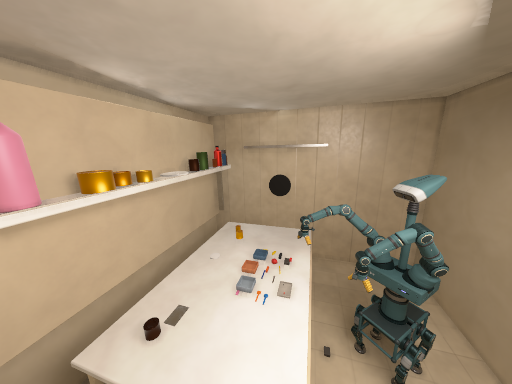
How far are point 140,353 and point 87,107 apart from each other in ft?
5.207

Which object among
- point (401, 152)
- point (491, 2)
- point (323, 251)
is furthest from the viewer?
point (323, 251)

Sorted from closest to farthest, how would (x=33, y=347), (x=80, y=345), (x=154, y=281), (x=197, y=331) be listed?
(x=197, y=331) → (x=33, y=347) → (x=80, y=345) → (x=154, y=281)

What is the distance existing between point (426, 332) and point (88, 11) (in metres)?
2.778

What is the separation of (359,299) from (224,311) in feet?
6.108

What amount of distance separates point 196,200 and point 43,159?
5.009ft

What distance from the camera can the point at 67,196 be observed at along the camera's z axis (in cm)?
108.8

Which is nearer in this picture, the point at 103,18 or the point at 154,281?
the point at 103,18

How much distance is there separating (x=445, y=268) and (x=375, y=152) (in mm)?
1801

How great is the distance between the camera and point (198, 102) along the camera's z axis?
218.1cm

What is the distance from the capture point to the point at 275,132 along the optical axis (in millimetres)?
2861

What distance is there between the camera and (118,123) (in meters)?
1.456

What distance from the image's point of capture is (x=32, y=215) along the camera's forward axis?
0.869 m

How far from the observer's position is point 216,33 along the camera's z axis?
35.00 inches

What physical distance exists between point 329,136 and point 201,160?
6.025ft

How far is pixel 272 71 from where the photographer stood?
53.11 inches

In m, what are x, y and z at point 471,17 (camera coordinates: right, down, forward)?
(0.971, -0.786, 0.822)

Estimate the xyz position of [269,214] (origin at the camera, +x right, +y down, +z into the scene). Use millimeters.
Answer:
(238, 396, 3213)

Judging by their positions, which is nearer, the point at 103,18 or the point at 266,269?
the point at 103,18

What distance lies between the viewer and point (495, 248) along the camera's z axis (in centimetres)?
153.6

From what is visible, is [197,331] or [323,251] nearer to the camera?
[197,331]

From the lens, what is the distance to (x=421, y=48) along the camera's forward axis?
3.537ft

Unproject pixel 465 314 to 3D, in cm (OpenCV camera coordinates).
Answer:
(206.0, 120.5, 179.4)
